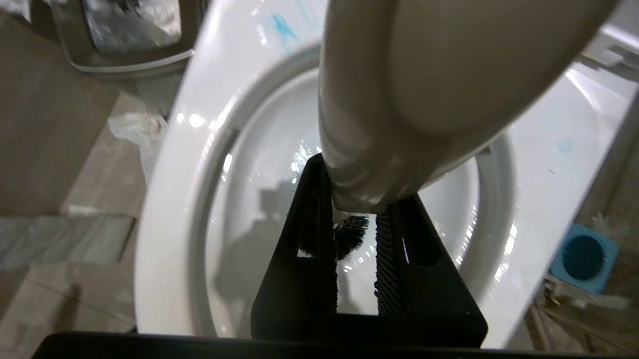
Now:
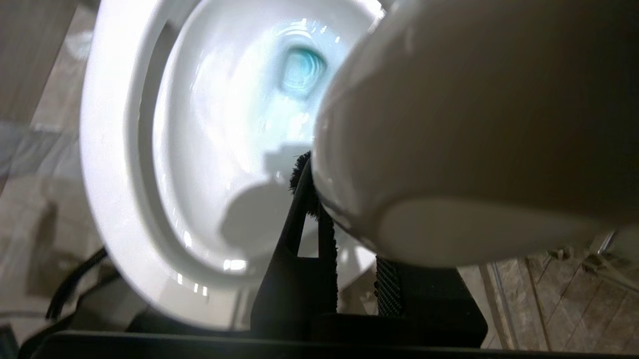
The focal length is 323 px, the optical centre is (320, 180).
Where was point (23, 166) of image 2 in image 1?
[55, 254]
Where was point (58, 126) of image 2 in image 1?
[91, 205]
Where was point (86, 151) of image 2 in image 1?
[142, 277]
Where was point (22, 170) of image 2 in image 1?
[54, 259]
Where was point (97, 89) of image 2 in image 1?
[159, 209]
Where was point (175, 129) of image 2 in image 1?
[230, 236]
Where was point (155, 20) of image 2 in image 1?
[225, 135]
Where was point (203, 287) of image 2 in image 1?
out of view
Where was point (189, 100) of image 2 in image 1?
[244, 203]
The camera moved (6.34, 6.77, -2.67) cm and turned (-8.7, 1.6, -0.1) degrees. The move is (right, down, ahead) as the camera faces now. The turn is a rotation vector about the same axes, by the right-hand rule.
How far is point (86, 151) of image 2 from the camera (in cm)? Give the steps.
Same point in image 1: (142, 277)
Lens distortion: small
Without the rotation = (142, 277) rotated by (8.7, -1.6, 0.1) degrees = (136, 226)
Shift in y = 226 - 151 = 75 px
Pixels from centre = 226 - 180 = 46 px
Depth = (focal length × move down - pixels from centre × move ahead) / shift = (323 × 6.77 - 46 × (-2.67)) / 75 = (2186.71 - (-122.82)) / 75 = 2309.53 / 75 = 30.8 cm
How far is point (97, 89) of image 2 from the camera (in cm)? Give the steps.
Same point in image 1: (159, 209)
Lens distortion: small
Without the rotation = (159, 209) rotated by (8.7, -1.6, 0.1) degrees = (148, 160)
Shift in y = 160 - 89 = 71 px
Pixels from centre = 160 - 180 = -20 px
Depth = (focal length × move down - pixels from centre × move ahead) / shift = (323 × 6.77 - (-20) × (-2.67)) / 71 = (2186.71 - 53.4) / 71 = 2133.31 / 71 = 30.0 cm
